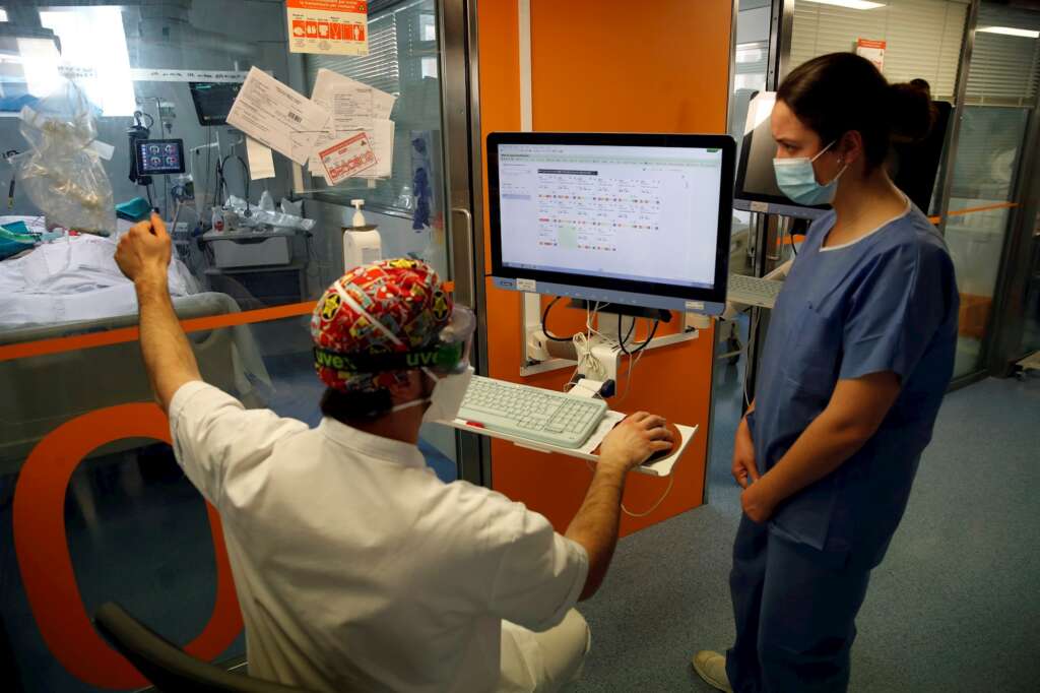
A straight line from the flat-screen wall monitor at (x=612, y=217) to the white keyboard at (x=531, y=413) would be 1.4 ft long.
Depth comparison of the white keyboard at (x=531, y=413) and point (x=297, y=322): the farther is point (x=297, y=322).
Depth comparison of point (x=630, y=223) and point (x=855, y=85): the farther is point (x=630, y=223).
